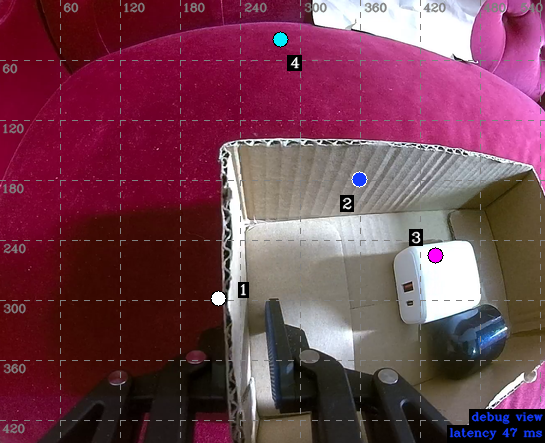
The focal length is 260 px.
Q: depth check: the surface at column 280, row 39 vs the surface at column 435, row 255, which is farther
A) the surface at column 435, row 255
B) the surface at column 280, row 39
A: B
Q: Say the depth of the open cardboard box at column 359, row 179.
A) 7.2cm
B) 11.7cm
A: B
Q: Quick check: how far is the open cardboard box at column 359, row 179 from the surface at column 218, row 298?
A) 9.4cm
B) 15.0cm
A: A
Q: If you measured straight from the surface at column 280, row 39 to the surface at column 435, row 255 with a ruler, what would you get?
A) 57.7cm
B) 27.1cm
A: B
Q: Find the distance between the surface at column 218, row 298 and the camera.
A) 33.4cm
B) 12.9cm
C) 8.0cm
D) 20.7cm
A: B
